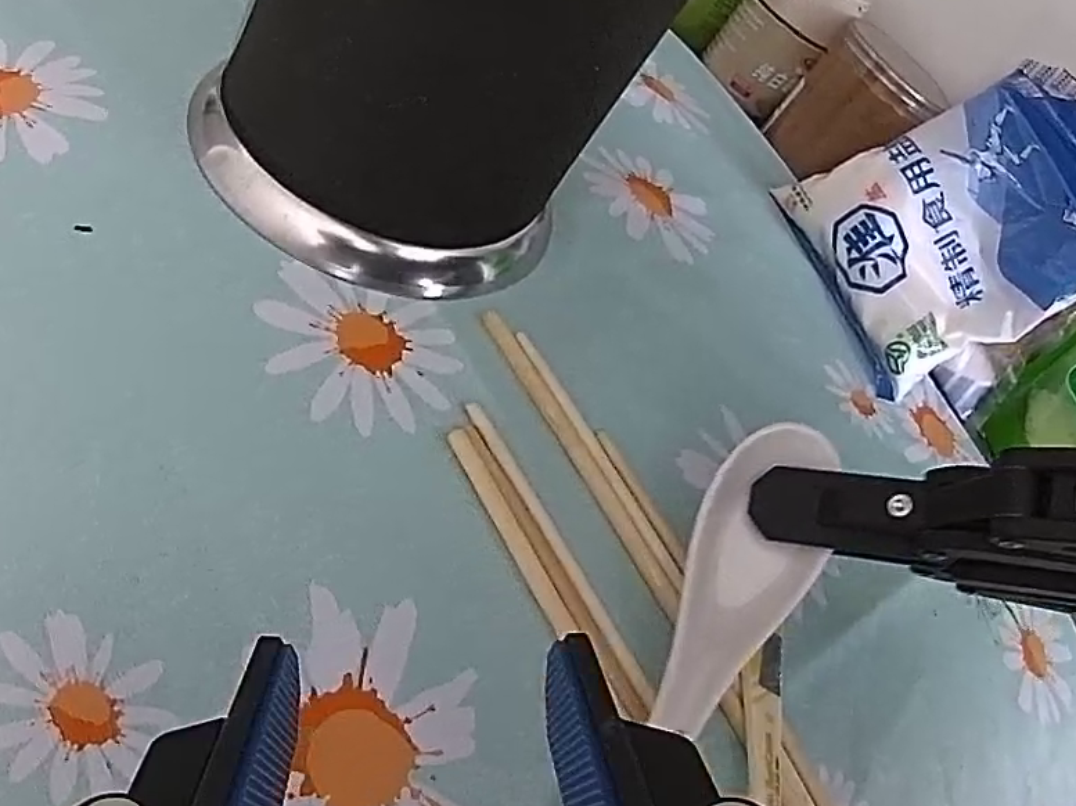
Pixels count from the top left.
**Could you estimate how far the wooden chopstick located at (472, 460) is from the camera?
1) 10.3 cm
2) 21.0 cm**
2) 21.0 cm

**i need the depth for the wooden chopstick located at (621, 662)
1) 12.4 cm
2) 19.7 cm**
2) 19.7 cm

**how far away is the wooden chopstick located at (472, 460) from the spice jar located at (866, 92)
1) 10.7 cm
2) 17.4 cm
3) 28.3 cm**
3) 28.3 cm

